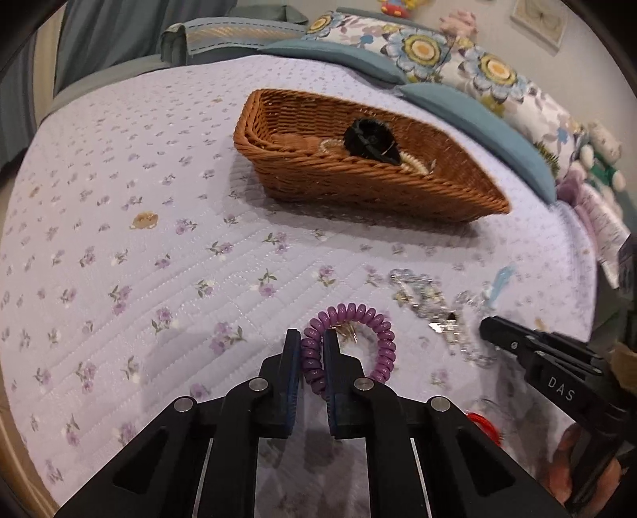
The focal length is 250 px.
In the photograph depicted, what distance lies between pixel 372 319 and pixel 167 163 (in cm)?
23.7

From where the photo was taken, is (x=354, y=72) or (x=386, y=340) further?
(x=354, y=72)

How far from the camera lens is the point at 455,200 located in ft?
0.594

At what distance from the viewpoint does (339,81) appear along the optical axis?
59.8cm

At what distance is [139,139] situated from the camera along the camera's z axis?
220 millimetres

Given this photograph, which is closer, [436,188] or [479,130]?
[436,188]

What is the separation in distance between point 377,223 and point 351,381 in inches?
6.50

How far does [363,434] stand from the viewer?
0.207 ft

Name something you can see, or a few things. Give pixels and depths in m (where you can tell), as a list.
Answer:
- purple spiral hair tie (360, 343)
- lilac floral quilt (159, 247): 0.142 m

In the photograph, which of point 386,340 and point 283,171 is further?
point 283,171

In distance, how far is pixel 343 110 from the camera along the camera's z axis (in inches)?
10.48

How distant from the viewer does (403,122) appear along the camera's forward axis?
0.286 metres

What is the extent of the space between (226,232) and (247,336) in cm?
7.8

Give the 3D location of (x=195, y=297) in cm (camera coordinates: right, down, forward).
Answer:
(-6.8, 1.4, 13.0)

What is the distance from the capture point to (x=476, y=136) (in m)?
0.548

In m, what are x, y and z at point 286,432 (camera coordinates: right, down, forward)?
(-0.008, 0.048, 0.063)

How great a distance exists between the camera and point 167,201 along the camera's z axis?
0.552ft

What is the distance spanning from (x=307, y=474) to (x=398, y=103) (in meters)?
0.820
